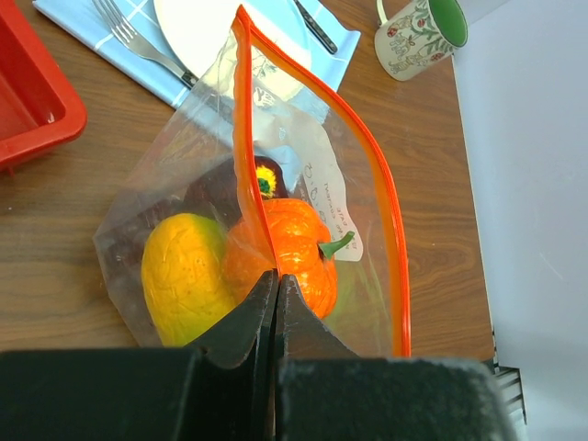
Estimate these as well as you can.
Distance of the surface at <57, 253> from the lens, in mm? about 301 mm
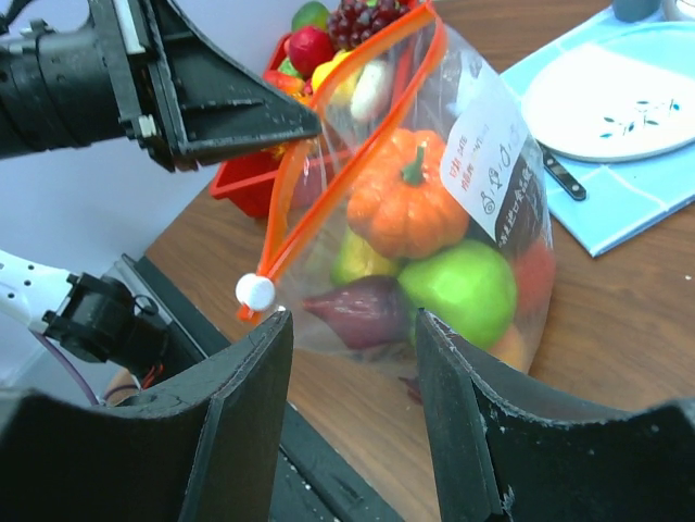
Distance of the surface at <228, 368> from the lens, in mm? about 91 mm
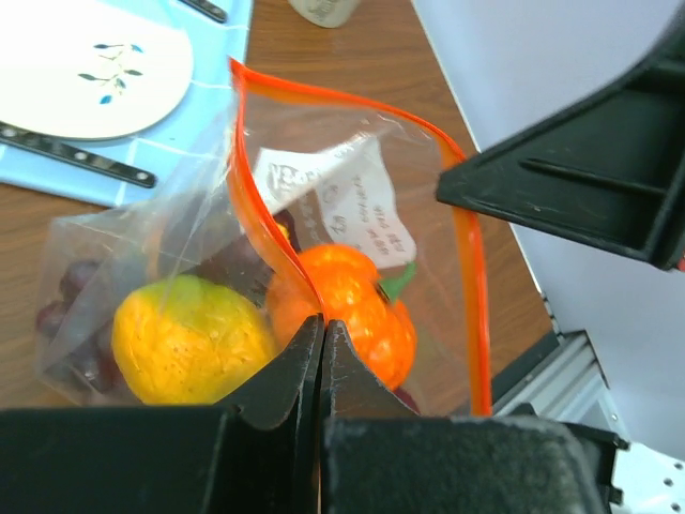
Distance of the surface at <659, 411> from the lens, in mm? about 606 mm
